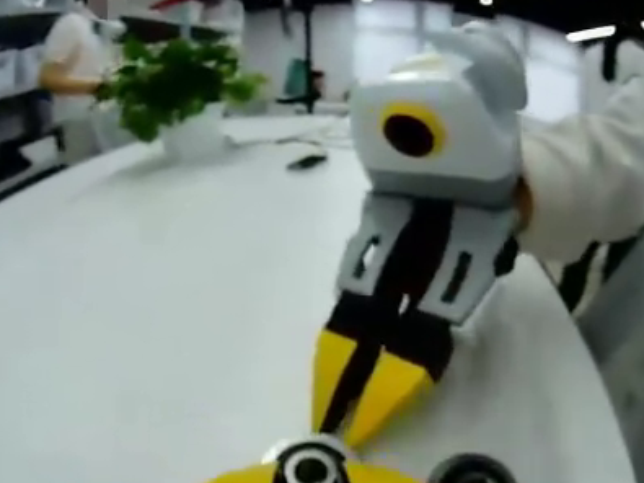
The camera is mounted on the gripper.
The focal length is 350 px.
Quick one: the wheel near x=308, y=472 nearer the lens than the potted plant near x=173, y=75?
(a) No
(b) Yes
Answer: (b) Yes
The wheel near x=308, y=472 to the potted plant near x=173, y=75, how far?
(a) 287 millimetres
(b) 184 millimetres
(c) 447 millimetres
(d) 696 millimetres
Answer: (d) 696 millimetres
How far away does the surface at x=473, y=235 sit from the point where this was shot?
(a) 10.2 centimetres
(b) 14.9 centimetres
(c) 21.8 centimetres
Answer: (b) 14.9 centimetres
